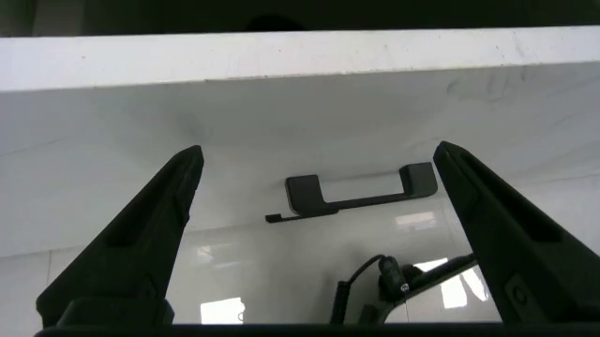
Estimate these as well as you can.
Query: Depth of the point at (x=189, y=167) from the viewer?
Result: 11.5 cm
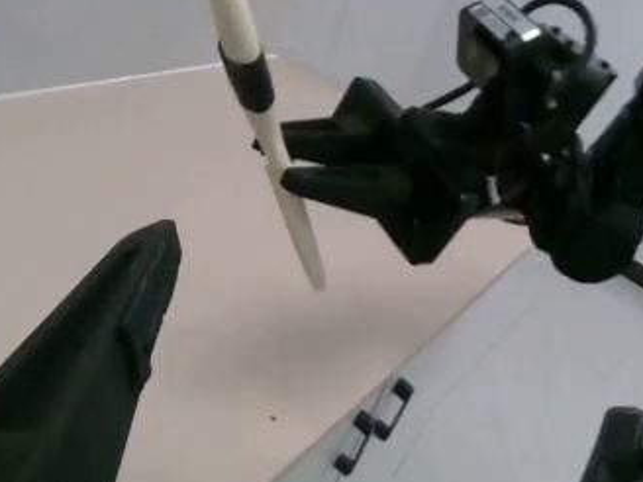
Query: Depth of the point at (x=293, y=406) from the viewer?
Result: 58.1 cm
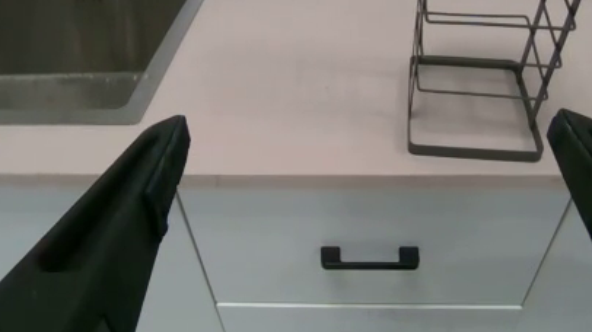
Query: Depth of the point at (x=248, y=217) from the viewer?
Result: 47.6 cm
